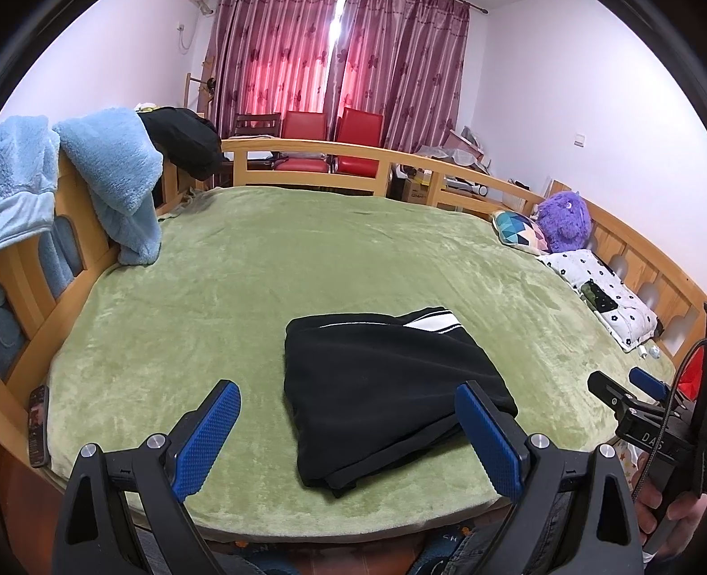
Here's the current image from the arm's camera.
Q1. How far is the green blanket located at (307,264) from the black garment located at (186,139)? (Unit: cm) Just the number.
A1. 58.2

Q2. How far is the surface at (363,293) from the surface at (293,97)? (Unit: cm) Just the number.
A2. 221.9

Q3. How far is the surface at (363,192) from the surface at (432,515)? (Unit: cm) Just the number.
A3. 124.8

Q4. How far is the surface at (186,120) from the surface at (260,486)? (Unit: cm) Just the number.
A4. 97.4

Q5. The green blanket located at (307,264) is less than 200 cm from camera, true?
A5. yes

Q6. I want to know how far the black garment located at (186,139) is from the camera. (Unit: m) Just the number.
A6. 0.656

